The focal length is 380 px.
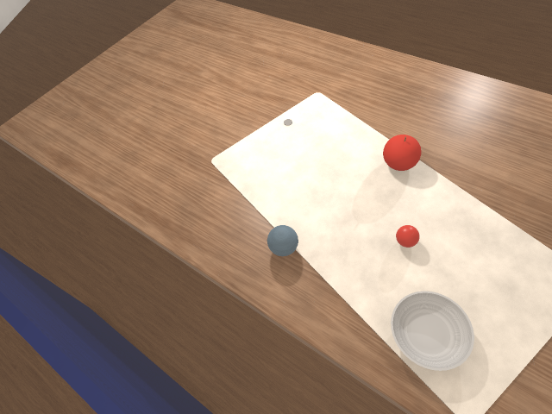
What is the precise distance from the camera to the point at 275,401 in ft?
4.292

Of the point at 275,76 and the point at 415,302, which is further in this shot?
the point at 275,76

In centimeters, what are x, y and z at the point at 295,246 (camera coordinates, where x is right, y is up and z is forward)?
(3.4, -6.8, 65.8)

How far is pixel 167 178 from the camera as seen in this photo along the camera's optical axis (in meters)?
0.825

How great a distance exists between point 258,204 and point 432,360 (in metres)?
0.403

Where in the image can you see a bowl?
[432, 330]

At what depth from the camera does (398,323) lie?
587mm

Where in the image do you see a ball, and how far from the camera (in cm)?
(282, 241), 64.5 cm

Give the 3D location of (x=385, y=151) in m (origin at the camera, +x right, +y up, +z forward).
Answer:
(0.214, 0.108, 0.739)

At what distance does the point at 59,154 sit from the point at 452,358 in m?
0.915

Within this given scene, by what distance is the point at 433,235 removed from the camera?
26.70 inches

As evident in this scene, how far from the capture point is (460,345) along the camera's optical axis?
0.560 metres

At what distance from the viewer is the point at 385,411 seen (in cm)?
125.6

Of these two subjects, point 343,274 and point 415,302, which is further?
point 343,274

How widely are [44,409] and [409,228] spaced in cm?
146.6

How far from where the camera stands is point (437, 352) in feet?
1.854

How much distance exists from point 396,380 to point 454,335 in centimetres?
11.3

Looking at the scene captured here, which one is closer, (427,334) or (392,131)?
(427,334)

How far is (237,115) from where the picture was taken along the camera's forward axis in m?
0.914
